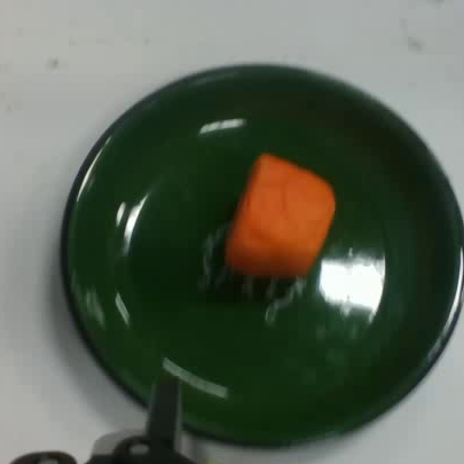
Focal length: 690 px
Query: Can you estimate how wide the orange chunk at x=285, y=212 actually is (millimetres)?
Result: roughly 48 millimetres
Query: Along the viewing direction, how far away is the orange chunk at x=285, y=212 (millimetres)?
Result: Approximately 364 millimetres.
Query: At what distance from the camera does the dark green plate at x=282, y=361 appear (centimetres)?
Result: Roughly 38.3 centimetres.
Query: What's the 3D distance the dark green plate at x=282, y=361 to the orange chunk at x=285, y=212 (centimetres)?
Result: ~8.3 centimetres
